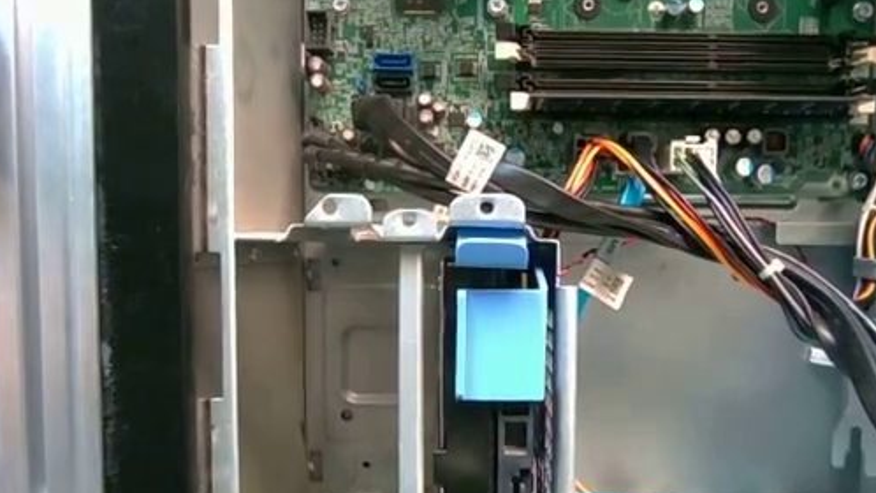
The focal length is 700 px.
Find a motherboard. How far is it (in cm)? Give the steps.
Position in the image: (672, 4)
Edges: (305, 29), (875, 29)
Size in pixels = 875 - 305 = 570 px
True size ~ 24.2 cm
Distance = focal length * true size / size in pixels = 700 * 24.2 / 570 = 29.7 cm
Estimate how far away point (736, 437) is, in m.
0.33
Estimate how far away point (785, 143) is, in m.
0.29
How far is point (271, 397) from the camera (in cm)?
26.0
